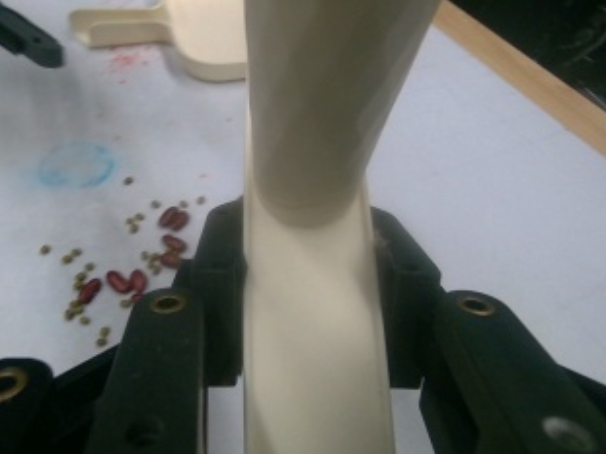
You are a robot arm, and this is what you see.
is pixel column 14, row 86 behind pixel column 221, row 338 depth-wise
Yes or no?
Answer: Yes
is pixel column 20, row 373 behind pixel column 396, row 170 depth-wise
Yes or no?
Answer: No
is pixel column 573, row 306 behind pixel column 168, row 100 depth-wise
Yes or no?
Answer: No
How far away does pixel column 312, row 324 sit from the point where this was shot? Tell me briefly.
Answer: I'd say 3.2 inches.
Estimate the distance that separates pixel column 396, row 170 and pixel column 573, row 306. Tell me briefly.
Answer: approx 5.5 inches
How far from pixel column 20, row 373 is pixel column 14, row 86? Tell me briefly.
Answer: Somewhere around 13.4 inches.
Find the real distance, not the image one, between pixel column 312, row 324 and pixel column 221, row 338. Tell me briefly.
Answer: It comes to 0.7 inches.
